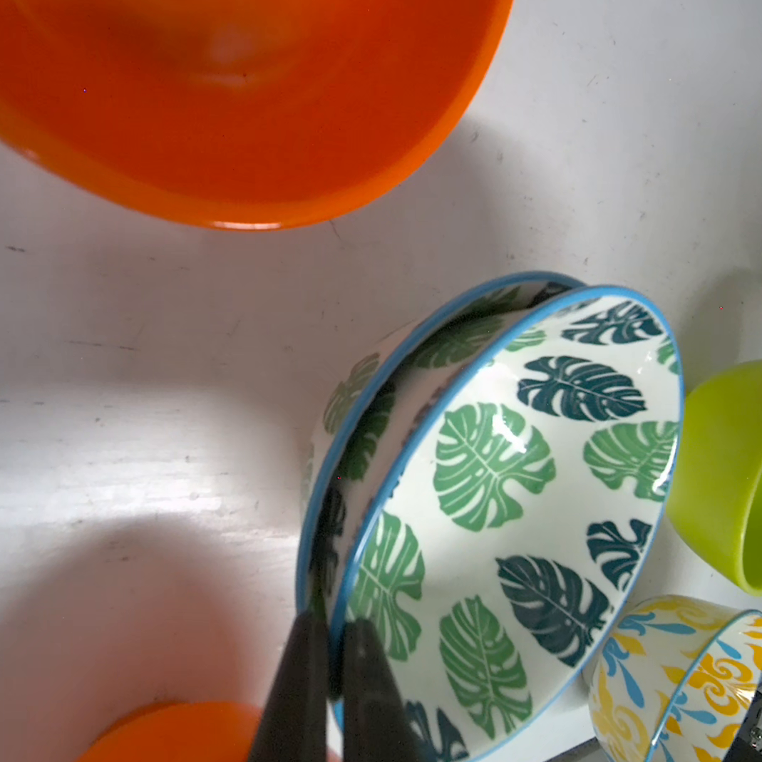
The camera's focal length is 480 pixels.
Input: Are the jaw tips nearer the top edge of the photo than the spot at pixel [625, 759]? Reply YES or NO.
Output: YES.
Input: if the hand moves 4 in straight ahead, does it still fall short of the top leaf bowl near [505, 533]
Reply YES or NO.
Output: NO.
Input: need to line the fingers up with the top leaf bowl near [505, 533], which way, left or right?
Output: Right.
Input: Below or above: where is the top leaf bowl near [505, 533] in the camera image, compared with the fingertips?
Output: Above.
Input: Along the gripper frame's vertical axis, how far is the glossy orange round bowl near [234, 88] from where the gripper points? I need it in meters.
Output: 0.091 m up.
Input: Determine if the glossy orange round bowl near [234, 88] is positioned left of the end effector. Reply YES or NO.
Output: YES.
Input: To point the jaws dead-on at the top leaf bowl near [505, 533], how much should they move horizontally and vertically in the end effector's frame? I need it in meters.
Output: 0.058 m right, then 0.036 m down.
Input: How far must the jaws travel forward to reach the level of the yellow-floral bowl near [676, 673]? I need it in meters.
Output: Around 0.081 m.
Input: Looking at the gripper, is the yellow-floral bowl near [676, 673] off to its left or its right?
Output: Right.
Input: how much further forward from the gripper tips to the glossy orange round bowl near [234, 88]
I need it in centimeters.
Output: Around 6.1 cm.
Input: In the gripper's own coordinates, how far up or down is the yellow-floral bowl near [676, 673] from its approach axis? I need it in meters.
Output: 0.139 m down.
